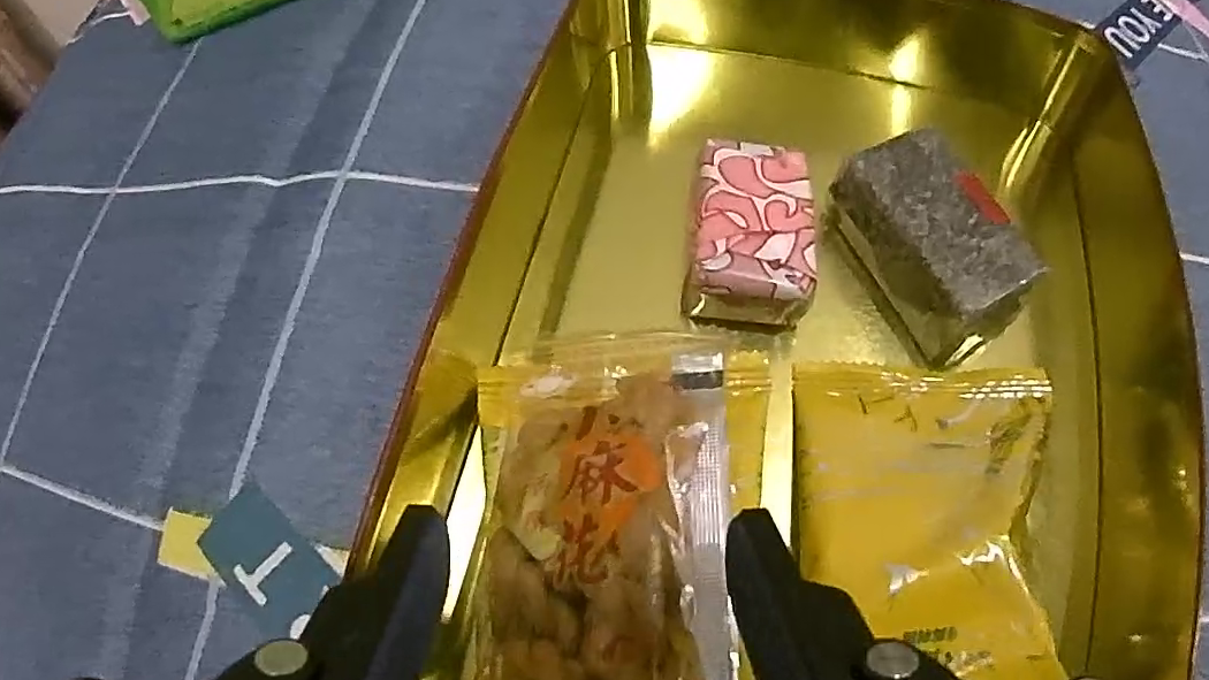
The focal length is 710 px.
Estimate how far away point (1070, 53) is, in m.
0.181
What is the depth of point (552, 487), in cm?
13.9
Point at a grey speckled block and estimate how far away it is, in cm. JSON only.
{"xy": [933, 242], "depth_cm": 16.7}
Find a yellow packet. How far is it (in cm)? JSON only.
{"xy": [933, 516], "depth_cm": 14.5}
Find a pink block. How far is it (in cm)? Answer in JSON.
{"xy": [753, 228], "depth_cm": 17.6}
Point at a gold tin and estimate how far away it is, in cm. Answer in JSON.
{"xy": [575, 81], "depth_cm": 20.1}
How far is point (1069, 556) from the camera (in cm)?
15.1
